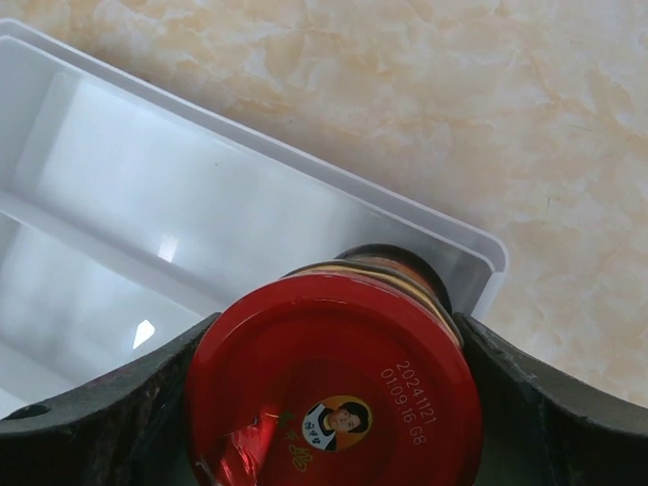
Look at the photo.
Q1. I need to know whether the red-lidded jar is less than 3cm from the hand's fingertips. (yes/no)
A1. No

